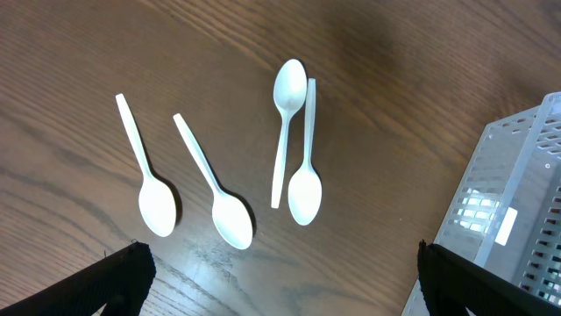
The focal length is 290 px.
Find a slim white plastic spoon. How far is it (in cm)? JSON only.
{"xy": [304, 185], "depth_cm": 31.8}
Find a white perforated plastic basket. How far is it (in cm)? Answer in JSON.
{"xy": [487, 204], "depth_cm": 27.8}
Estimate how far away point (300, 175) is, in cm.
32.0
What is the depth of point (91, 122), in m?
0.32
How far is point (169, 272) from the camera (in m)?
0.31
